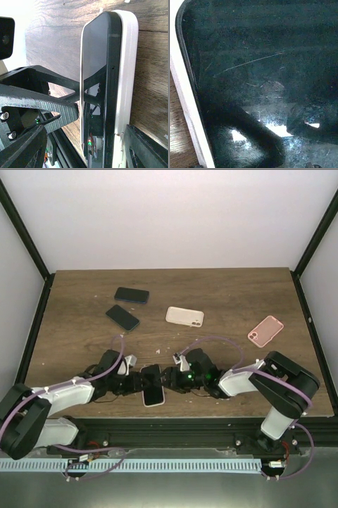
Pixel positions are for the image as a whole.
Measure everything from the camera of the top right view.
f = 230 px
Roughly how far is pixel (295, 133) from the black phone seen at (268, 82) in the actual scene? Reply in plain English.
I get 1.1 inches.
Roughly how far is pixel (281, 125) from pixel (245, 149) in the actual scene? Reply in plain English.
I get 0.7 inches.
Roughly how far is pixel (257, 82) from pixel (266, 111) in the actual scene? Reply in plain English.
I get 0.5 inches.
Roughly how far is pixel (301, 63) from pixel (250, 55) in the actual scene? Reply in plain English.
I get 1.0 inches.
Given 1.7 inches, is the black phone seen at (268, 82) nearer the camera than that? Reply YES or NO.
NO.
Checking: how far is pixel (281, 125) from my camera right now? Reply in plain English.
Roughly 3.8 inches.
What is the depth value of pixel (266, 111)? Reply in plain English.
3.6 inches or so.
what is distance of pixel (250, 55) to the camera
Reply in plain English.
That's 3.3 inches.
